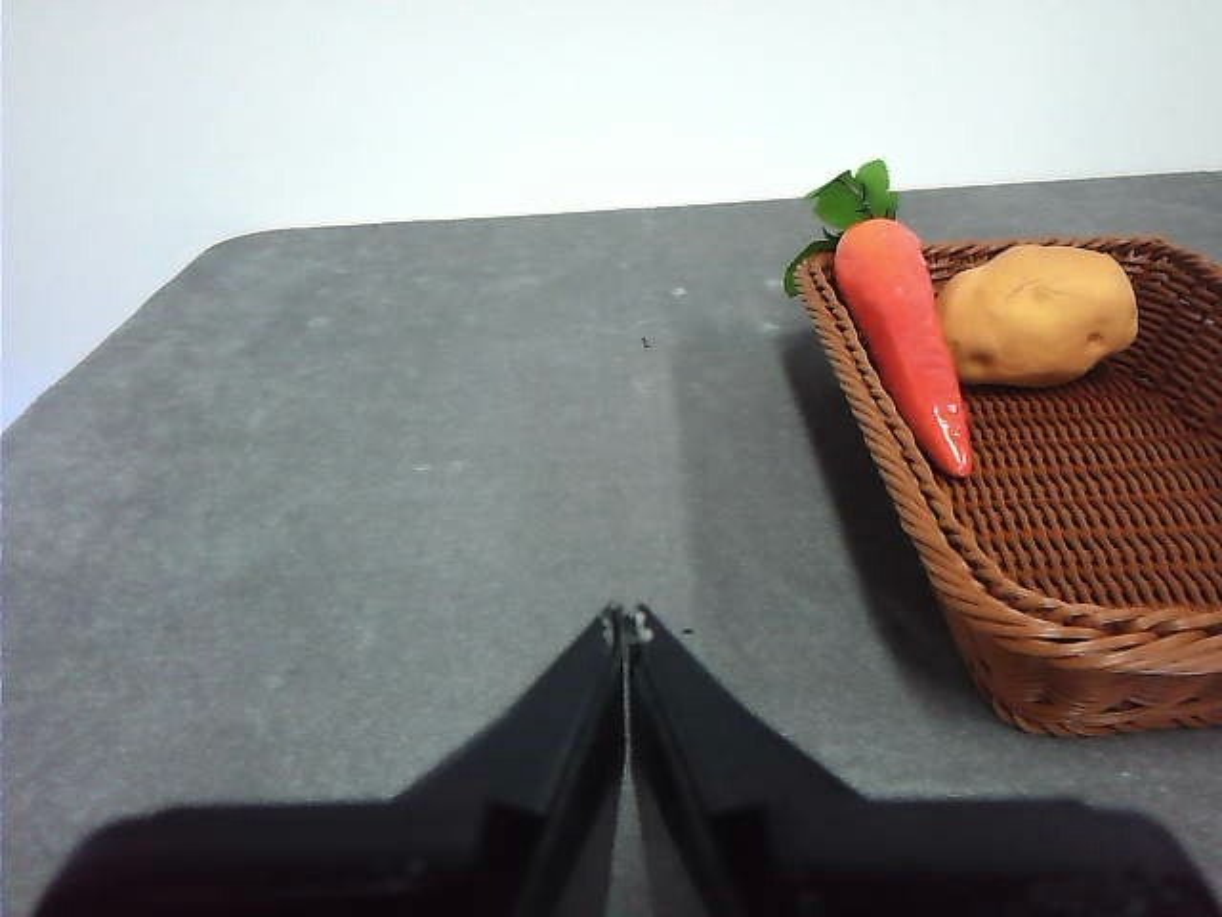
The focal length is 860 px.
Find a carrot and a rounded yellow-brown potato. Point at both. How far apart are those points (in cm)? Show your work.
Carrot: pixel (881, 266), depth ≈ 39.0 cm
Rounded yellow-brown potato: pixel (1033, 316), depth ≈ 37.6 cm
Difference in the image plane ≈ 6.6 cm
Depth difference = 39.0 - 37.6 = 1.4 cm
Distance = √(difference in the image plane² + depth difference²) = √(6.6² + 1.4²) = 6.7 cm
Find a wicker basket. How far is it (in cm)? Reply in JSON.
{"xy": [1072, 558], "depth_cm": 30.8}
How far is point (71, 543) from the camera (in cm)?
35.3
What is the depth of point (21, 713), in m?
0.278
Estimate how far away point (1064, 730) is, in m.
0.249
